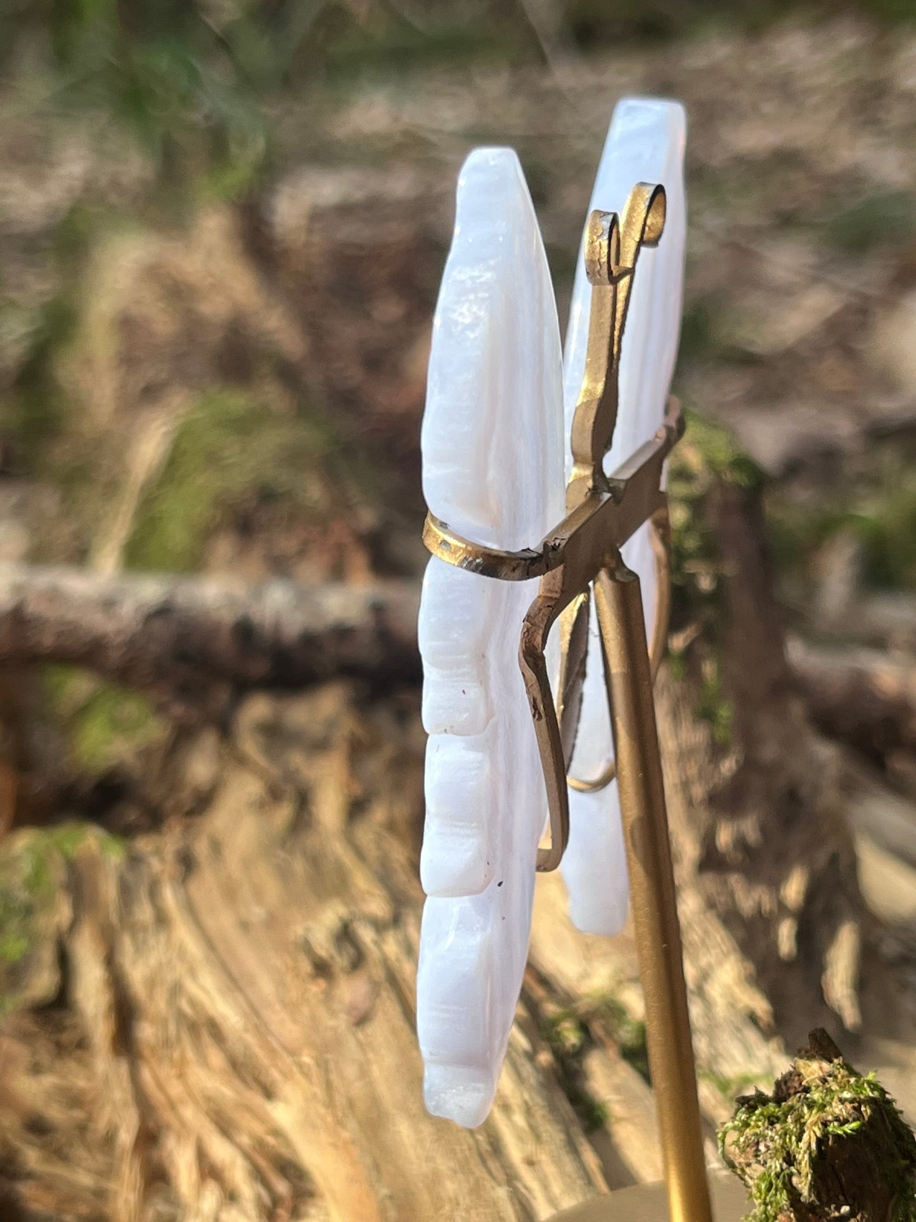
i need the depth for the spot at pixel (769, 1024)
Use cm. Answer in a sentence. Answer: The distance between the lens and the spot at pixel (769, 1024) is 23.6 centimeters.
Compute the depth of the curved brass wire clasp in camera coordinates. Use cm. Answer in a sentence. Answer: The depth at the curved brass wire clasp is 16.7 centimeters.
Tell me whether the spot at pixel (520, 381) is closer to the camera than the spot at pixel (812, 973). Write 1 for yes and 0 for no. Answer: 1
Tell me how far into the scene the spot at pixel (910, 1050) sits, measured from the camera. Use cm. Answer in a sentence. Answer: The spot at pixel (910, 1050) appears at a camera distance of 23.4 centimeters.
What's the spatial distance between the curved brass wire clasp at (589, 510) and the spot at pixel (520, 381)? Use cm. Answer in a sentence. Answer: The distance separating the curved brass wire clasp at (589, 510) and the spot at pixel (520, 381) is roughly 1.5 centimeters.
